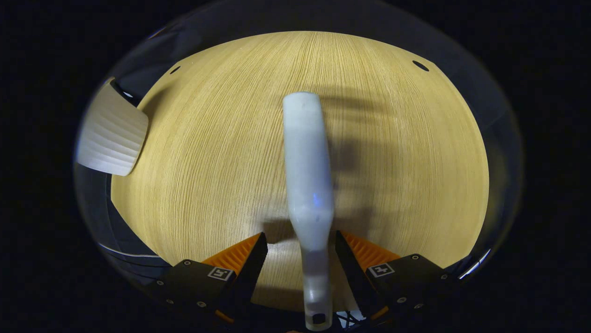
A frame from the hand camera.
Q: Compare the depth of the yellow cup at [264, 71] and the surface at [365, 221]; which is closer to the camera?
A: Not visible.
